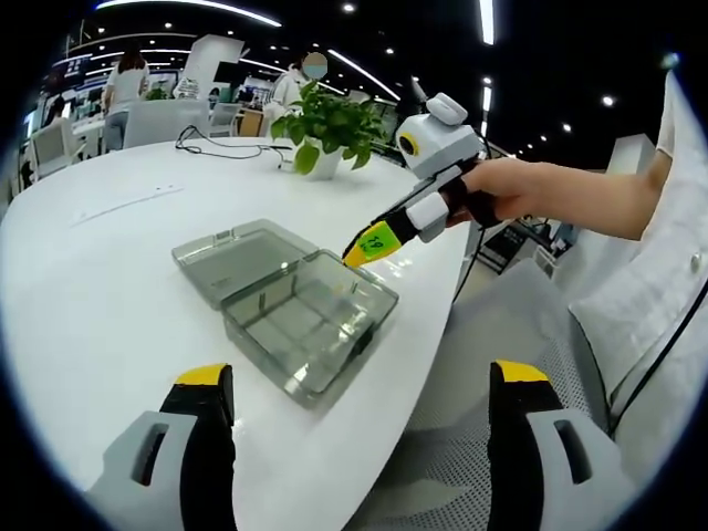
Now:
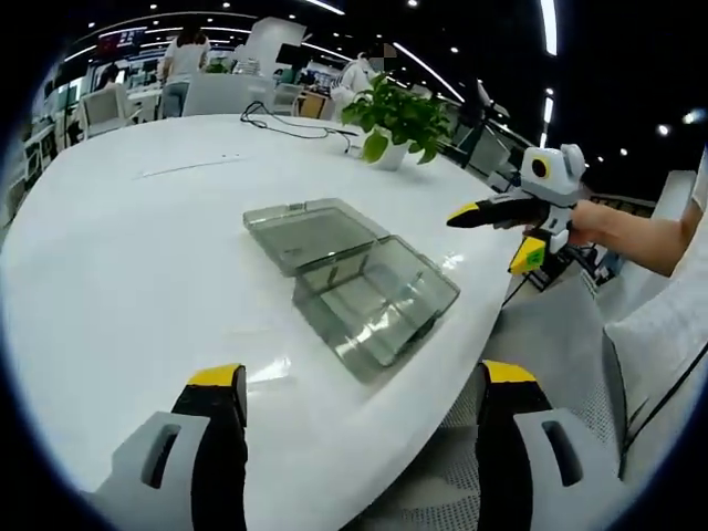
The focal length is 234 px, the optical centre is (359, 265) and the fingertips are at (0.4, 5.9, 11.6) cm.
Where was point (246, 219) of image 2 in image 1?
[174, 256]
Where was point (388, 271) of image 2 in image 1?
[322, 287]
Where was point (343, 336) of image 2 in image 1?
[278, 366]
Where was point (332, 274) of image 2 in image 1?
[261, 301]
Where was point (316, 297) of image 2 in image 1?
[243, 330]
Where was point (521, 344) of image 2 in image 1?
[477, 339]
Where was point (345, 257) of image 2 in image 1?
[272, 281]
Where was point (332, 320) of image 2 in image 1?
[261, 351]
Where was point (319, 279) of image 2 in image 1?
[249, 308]
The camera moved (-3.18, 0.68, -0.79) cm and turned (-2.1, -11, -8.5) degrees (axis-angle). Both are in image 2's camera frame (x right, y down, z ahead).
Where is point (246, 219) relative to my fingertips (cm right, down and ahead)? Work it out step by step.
Match in image 1: (174, 256)
Lens distortion: too large to triangulate
Depth ≈ 25.1 cm
Right of the camera ≈ -13.5 cm
Down from the camera ≈ -5.4 cm
From the fingertips = (right, down, depth) - fingertips = (-13.5, -5.4, 25.1) - (0.4, 5.9, 11.6) = (-13.9, -11.3, 13.5) cm
Between the fingers? no
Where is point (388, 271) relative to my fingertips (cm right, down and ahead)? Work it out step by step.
Match in image 1: (322, 287)
Lens distortion: small
With the camera's turn undone = (322, 287) rotated by (2.1, 11, 8.5) degrees = (365, 276)
Shift in x = 365 - 388 = -23 px
Pixels from centre = 365 - 359 = 6 px
Depth = (focal length · move right - pixels from centre · move ahead) / shift = (234 · (-3.18) - 6 · (-0.79)) / (-23) = (-744.12 - (-4.74)) / (-23) = -739.38 / (-23) = 32.1 cm
Right of the camera = (x - centre x) · depth / focal length = (388 - 359) · 32.1 / 234 = 4.0 cm
Down from the camera = (y - centre y) · depth / focal length = (271 - 265) · 32.1 / 234 = 0.8 cm
From the fingertips = (right, down, depth) - fingertips = (4.0, 0.8, 32.1) - (0.4, 5.9, 11.6) = (3.6, -5.1, 20.5) cm
Between the fingers? no
